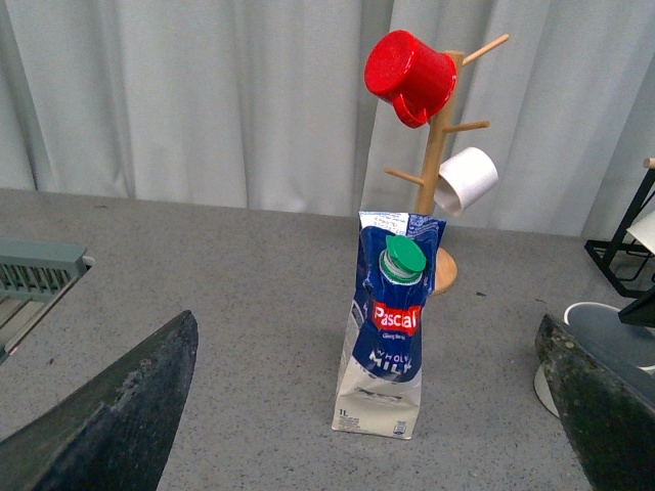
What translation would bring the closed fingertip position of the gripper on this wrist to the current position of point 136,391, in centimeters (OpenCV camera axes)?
(-4.3, 0.4, -2.9)

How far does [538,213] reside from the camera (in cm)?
69.3

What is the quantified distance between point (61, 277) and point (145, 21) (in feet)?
1.264

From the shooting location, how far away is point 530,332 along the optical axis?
50.6cm

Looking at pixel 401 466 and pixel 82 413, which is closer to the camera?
pixel 82 413

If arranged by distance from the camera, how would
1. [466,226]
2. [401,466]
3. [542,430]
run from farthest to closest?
[466,226] > [542,430] > [401,466]

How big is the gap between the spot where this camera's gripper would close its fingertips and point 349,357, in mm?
237

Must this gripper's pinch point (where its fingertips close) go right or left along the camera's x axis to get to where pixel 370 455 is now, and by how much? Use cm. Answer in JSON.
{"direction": "right", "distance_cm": 3.0}

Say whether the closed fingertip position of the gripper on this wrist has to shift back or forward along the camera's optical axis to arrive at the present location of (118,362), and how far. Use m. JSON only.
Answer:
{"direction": "back", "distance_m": 0.024}

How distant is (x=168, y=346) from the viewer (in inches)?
3.29

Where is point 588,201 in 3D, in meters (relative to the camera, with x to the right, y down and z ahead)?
(0.434, -0.085, 0.673)

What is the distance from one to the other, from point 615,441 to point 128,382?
0.090 metres

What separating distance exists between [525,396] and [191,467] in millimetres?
333

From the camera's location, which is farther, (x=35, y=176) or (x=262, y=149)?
(x=35, y=176)

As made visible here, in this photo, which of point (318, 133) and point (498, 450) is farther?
point (318, 133)

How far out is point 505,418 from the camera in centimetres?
40.0

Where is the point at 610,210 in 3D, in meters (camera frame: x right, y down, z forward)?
(0.488, -0.072, 0.698)

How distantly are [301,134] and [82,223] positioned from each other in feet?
1.249

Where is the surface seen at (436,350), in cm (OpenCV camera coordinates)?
(12.6, 11.3, 47.1)

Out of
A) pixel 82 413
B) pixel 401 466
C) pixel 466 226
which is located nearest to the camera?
pixel 82 413

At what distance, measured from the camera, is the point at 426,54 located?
1.304 feet

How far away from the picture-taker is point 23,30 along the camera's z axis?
58.2cm

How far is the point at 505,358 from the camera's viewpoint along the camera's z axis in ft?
1.532

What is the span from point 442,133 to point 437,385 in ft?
0.925

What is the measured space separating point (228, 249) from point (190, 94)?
0.245 m

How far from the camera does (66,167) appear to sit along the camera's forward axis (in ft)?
2.317

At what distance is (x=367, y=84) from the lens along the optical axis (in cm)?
42.2
